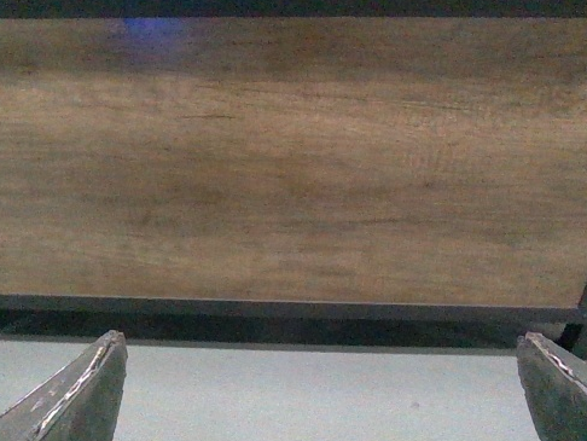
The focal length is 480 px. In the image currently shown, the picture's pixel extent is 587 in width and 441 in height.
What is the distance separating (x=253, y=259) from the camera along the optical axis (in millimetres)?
707

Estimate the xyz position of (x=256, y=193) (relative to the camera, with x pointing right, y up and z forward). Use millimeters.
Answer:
(-50, 36, 654)

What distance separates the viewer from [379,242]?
688mm

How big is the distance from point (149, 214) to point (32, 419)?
24.56 inches

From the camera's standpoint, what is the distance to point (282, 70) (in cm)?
57.3

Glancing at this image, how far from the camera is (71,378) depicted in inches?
3.14

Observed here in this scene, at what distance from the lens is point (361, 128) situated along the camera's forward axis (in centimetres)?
60.7

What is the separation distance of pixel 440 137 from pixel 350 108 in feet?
0.393

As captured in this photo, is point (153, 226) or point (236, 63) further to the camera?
point (153, 226)

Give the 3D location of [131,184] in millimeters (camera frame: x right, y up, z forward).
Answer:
(-220, 49, 648)

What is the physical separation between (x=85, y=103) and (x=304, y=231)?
330 millimetres

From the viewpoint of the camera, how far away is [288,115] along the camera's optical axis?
0.599 metres

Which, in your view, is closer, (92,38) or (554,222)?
(92,38)

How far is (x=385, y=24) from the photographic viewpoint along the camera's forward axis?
54.7cm

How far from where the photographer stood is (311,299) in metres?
0.746

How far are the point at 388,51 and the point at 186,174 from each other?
0.966 ft

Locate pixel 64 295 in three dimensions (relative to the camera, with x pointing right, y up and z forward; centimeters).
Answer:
(-36.4, -11.9, 74.8)

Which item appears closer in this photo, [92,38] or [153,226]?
[92,38]

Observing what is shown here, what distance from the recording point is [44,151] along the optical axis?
62.6 centimetres

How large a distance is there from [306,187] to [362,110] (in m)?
0.124

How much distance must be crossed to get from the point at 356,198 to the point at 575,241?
0.318 meters
